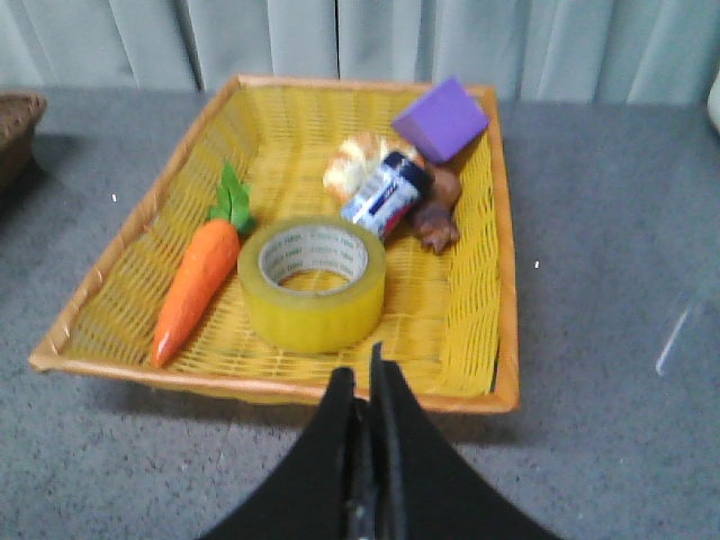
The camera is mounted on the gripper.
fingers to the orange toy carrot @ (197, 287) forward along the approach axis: 11.1 in
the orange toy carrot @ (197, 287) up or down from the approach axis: down
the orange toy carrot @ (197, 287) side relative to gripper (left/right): left
